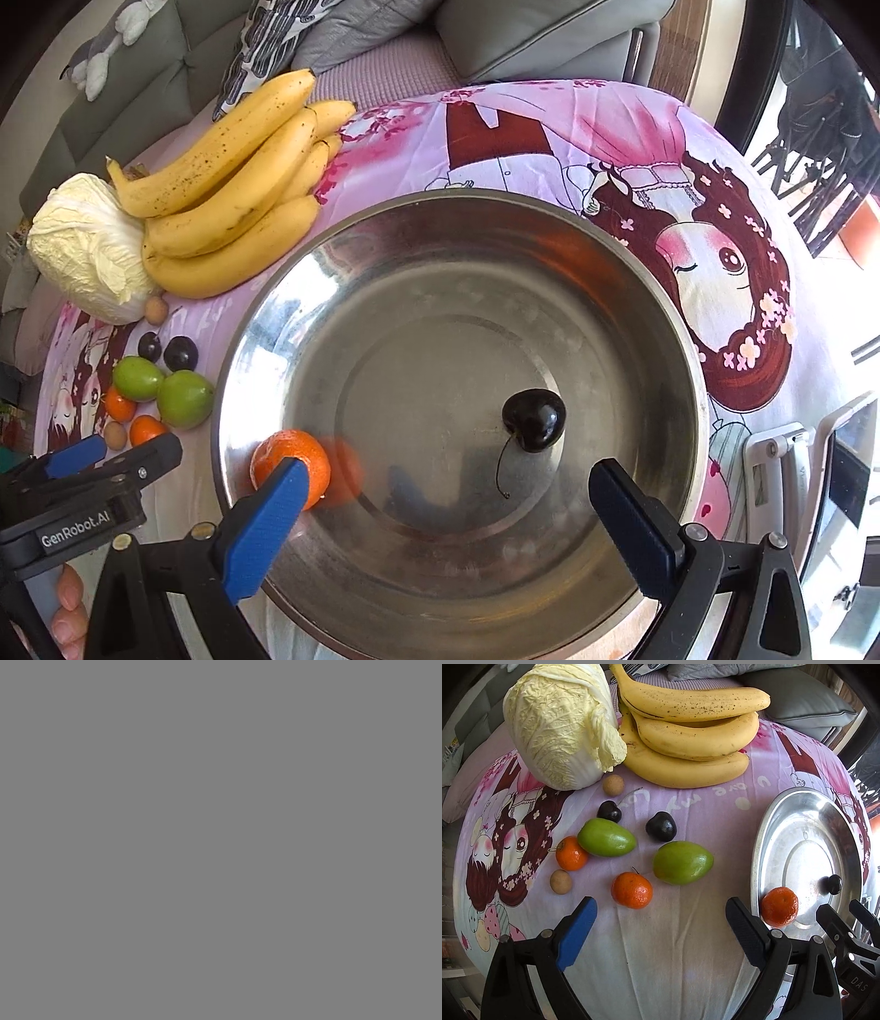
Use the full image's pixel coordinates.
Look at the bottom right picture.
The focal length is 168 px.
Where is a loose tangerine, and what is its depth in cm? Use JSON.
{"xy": [631, 889], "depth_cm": 14.7}
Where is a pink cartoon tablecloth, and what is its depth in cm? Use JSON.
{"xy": [675, 951], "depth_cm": 14.8}
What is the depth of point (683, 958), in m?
0.145
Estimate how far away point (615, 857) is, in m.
0.172
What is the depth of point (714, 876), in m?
0.165
